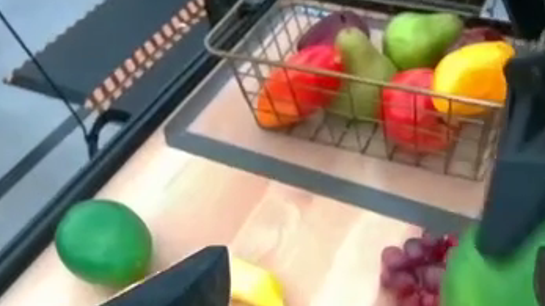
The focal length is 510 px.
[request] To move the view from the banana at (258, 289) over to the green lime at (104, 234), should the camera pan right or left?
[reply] left
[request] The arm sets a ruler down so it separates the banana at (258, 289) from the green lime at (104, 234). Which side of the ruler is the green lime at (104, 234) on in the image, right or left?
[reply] left
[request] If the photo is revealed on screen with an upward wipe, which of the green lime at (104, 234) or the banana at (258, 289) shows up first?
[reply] the banana
